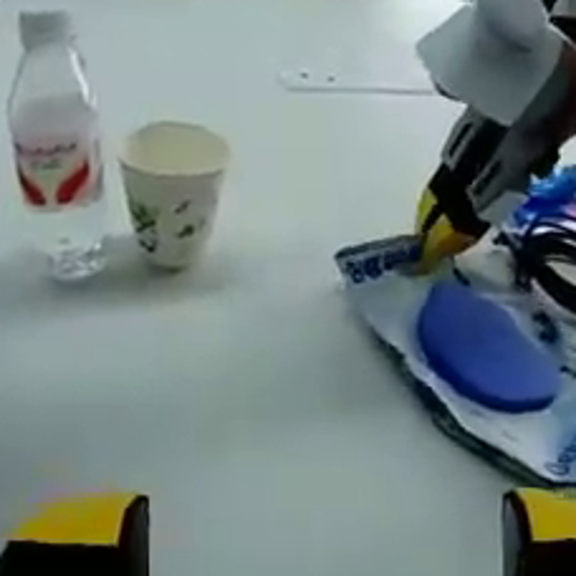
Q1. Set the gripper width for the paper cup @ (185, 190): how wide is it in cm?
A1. approx. 6 centimetres

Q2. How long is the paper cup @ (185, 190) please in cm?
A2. approx. 9 centimetres

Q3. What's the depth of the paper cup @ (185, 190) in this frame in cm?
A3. approx. 30 centimetres

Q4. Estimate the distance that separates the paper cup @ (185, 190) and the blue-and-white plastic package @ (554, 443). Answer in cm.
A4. approx. 27 centimetres

